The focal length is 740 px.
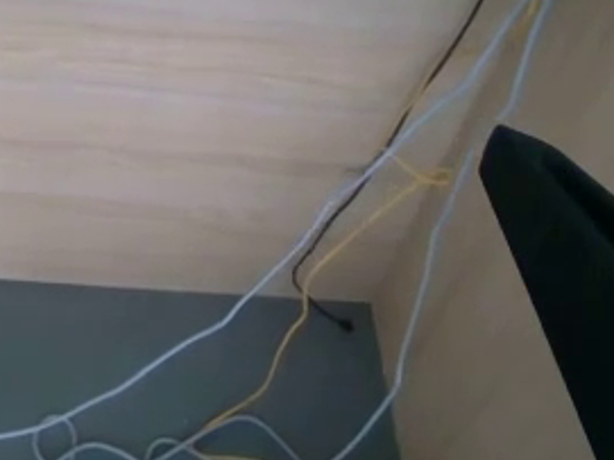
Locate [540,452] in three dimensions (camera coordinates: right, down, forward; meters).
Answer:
(0.229, 0.225, 0.865)

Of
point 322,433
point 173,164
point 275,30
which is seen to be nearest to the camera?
point 275,30

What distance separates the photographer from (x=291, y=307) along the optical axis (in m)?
1.26

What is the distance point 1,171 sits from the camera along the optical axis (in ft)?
3.24

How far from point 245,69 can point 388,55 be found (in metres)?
0.17

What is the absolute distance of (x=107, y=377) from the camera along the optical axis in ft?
3.67

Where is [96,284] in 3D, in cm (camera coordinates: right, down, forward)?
(-33.4, 9.0, 119.5)

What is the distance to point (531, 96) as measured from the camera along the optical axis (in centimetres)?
89.2

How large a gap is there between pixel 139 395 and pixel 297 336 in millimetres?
268

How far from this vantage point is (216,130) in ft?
3.24

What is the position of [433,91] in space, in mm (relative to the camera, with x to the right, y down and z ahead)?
(150, -168, 973)

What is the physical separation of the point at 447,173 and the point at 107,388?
0.56m

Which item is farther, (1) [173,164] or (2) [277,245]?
(2) [277,245]

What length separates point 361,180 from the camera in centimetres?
107.6

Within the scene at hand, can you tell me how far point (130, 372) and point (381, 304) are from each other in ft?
1.33

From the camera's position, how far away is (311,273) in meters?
1.23

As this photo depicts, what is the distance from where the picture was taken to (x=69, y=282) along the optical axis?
1.18 m

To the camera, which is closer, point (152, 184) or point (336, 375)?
point (152, 184)

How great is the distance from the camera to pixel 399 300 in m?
1.19

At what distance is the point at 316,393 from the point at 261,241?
23.9 cm

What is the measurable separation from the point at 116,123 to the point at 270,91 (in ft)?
0.65

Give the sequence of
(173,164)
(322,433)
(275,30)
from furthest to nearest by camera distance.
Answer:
1. (322,433)
2. (173,164)
3. (275,30)
